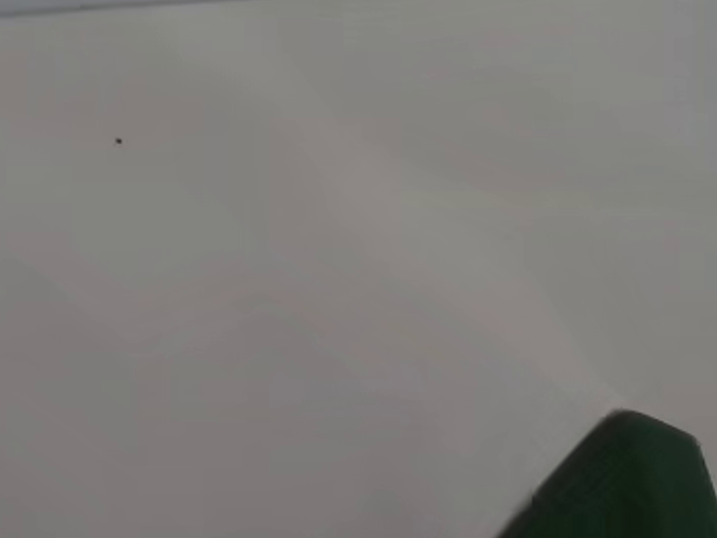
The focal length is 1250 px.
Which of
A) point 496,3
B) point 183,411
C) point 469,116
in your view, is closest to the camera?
point 183,411

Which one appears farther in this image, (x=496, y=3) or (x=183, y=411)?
(x=496, y=3)

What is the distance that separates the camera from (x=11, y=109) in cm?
37.4

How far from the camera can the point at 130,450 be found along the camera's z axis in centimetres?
29.1

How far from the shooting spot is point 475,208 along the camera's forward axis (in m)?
0.424

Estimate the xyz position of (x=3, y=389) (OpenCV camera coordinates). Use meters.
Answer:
(-0.081, 0.027, 0.291)

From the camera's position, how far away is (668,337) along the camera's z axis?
40.4cm

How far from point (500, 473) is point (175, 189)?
127 mm

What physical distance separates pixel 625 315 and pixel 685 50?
0.239 m

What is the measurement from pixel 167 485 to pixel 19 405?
39 mm

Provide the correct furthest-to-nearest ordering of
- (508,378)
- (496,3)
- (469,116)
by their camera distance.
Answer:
(496,3)
(469,116)
(508,378)

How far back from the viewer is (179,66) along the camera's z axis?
426mm

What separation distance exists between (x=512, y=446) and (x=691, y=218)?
0.172 metres

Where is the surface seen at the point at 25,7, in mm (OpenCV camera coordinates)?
(-108, -85, 409)

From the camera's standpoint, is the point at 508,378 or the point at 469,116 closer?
the point at 508,378

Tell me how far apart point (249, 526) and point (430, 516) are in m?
0.047

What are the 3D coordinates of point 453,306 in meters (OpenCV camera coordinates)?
(0.028, 0.011, 0.376)

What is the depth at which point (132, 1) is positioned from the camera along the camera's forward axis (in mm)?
437

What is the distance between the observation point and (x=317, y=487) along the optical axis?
302 millimetres

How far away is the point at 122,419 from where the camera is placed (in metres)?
0.297

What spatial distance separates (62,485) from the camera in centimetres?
27.7

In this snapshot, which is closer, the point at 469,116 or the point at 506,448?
the point at 506,448

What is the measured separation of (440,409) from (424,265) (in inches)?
2.44
